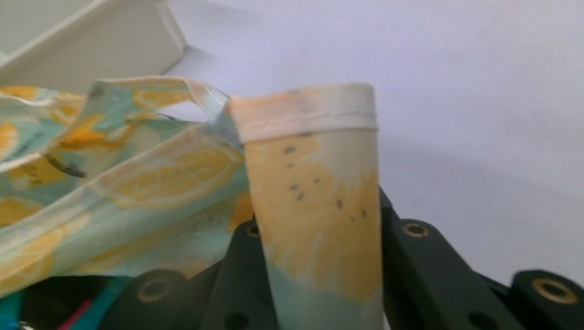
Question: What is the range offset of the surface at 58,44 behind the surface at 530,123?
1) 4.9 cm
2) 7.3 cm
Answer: 2) 7.3 cm

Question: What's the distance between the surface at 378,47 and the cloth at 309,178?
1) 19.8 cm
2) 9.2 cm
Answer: 1) 19.8 cm

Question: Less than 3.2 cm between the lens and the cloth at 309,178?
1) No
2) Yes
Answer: 1) No

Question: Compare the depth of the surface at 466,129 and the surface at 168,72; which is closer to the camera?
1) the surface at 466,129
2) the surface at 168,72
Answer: 1) the surface at 466,129

